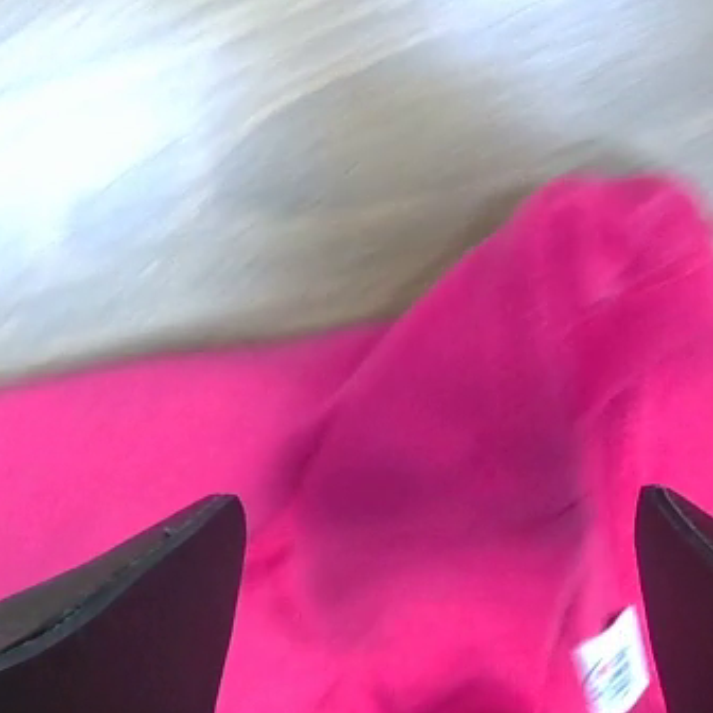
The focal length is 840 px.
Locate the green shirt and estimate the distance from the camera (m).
not in this picture
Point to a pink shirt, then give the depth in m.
(487, 503), 0.188 m
